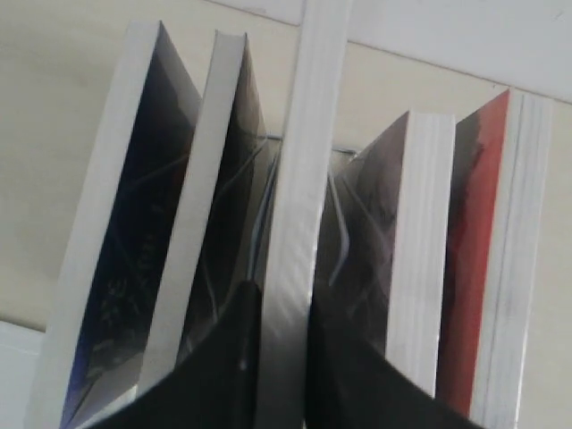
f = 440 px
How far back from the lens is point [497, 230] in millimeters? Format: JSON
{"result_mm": 156}
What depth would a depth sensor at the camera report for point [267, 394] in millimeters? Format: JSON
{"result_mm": 94}
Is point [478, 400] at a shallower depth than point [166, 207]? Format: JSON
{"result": true}
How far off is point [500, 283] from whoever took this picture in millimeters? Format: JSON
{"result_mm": 152}
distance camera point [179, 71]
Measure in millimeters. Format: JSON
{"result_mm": 196}
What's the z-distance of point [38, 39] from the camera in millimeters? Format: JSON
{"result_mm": 378}
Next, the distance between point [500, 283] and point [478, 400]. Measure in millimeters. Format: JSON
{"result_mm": 39}
